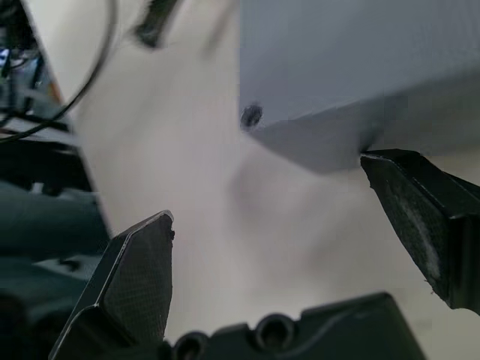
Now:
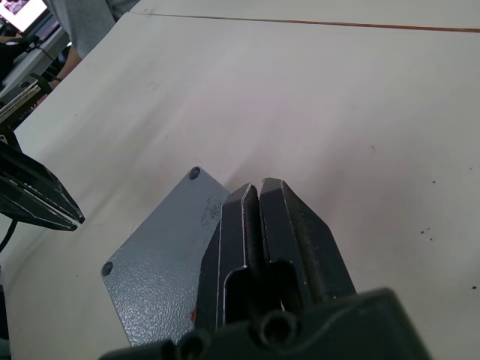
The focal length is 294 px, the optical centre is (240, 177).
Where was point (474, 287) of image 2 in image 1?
out of view
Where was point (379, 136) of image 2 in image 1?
out of view
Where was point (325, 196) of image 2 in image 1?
out of view
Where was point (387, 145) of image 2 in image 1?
out of view
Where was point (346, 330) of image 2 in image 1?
on the gripper
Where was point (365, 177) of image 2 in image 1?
out of view
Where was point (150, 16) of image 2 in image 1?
out of view
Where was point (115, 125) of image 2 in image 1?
out of view
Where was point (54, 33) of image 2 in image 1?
out of view
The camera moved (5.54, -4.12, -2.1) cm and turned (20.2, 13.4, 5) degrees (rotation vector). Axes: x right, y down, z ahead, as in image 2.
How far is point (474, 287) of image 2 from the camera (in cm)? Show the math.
Match in image 1: out of view, so can't triangulate
Depth ≈ 11.5 cm
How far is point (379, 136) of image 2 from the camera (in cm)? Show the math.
Match in image 1: out of view, so can't triangulate
Depth ≈ 16.8 cm
